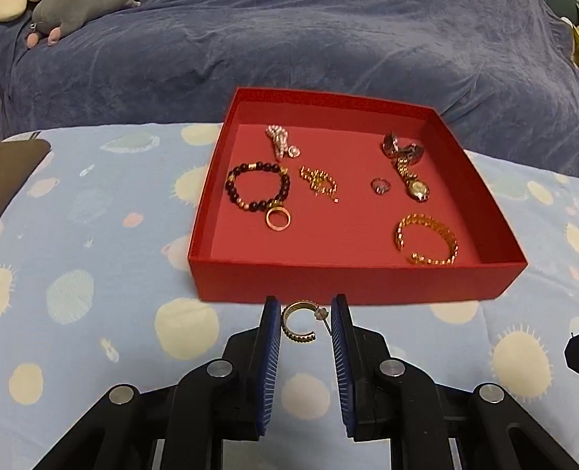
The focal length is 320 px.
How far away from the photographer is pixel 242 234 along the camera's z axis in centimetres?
26.1

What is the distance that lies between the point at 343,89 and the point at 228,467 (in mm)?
762

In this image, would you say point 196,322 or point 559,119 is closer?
point 196,322

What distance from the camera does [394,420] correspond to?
0.216 ft

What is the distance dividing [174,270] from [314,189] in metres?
0.15

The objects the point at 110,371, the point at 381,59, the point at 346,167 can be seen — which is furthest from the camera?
the point at 381,59

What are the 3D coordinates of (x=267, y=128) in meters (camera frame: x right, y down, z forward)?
(-0.025, -0.120, 0.354)

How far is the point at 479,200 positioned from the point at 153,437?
300mm

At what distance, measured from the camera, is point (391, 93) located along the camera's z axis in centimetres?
71.4

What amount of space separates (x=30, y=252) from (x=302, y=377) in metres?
0.26

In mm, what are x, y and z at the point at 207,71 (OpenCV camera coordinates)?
(-202, -390, 695)

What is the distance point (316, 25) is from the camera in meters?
0.71

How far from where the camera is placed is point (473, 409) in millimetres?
61

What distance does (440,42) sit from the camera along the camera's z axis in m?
0.77

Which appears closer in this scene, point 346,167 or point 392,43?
point 346,167

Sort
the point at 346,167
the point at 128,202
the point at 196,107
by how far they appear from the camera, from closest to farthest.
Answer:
1. the point at 128,202
2. the point at 346,167
3. the point at 196,107

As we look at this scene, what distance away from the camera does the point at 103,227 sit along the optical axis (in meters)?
0.25

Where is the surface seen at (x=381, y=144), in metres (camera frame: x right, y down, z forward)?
(0.109, -0.108, 0.366)

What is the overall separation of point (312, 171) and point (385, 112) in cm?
12.9

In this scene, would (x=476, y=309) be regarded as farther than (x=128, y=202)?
No

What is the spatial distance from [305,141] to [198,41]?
0.54 m

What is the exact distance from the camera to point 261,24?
2.317 feet

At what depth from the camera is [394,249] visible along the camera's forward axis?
10.30 inches
